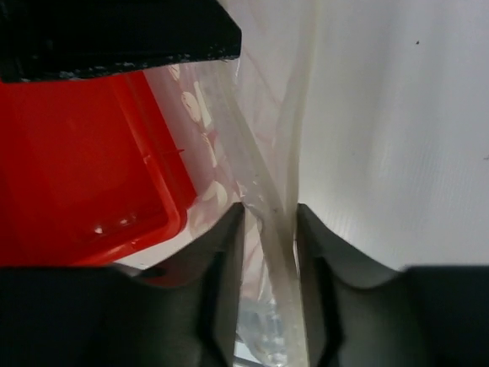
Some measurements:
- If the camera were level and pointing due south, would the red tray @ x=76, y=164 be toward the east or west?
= east
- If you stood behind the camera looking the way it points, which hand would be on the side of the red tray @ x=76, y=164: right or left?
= left
